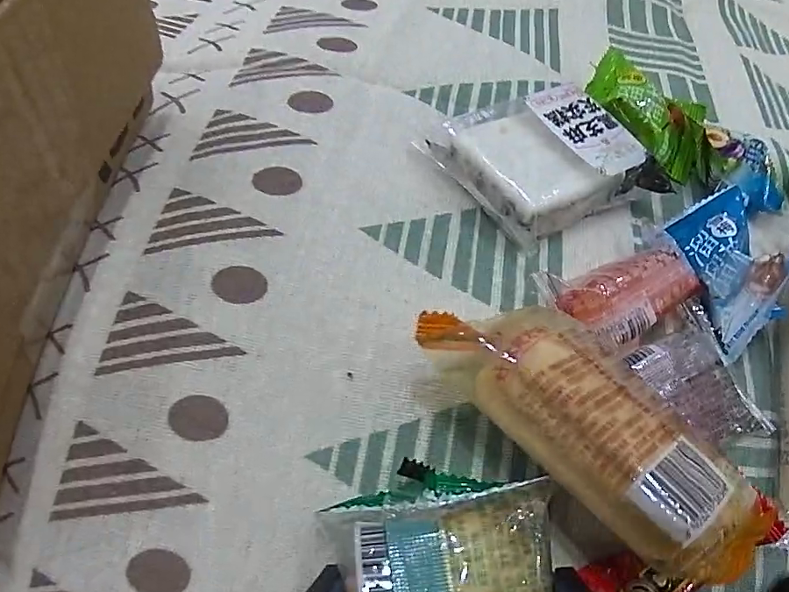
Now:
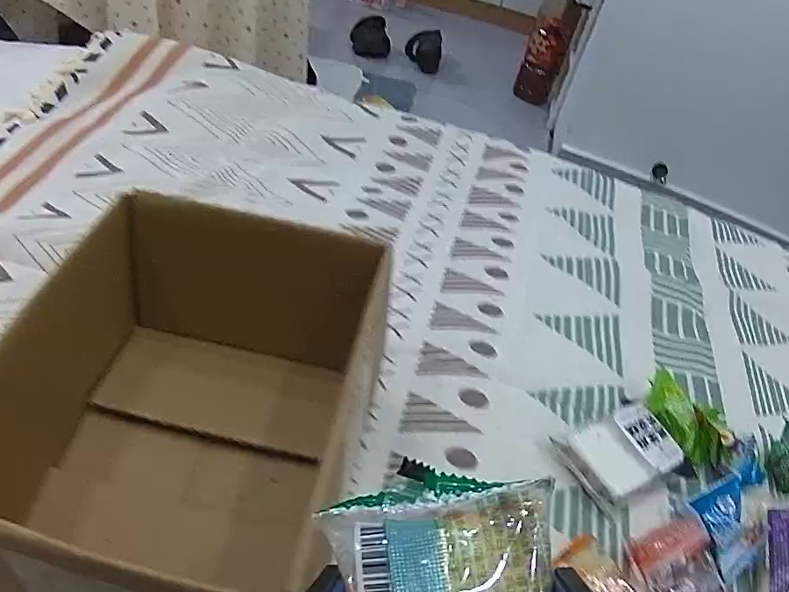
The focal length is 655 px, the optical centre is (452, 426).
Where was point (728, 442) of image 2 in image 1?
[721, 143]
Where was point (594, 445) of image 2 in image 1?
[496, 146]
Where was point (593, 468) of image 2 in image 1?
[492, 177]
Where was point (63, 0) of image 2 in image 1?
out of view
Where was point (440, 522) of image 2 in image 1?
moved
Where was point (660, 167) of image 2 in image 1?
out of view
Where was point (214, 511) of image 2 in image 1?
out of view
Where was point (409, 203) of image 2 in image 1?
out of view
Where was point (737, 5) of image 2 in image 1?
out of view
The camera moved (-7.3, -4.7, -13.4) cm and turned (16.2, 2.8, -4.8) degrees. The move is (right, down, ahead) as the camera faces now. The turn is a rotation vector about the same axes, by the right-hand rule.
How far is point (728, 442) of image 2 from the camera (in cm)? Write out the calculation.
In image 1: (721, 143)
Lens distortion: too large to triangulate
Estimated depth: about 39.8 cm
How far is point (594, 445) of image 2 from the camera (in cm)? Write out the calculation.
In image 1: (496, 146)
Lens distortion: too large to triangulate
Estimated depth: about 37.6 cm
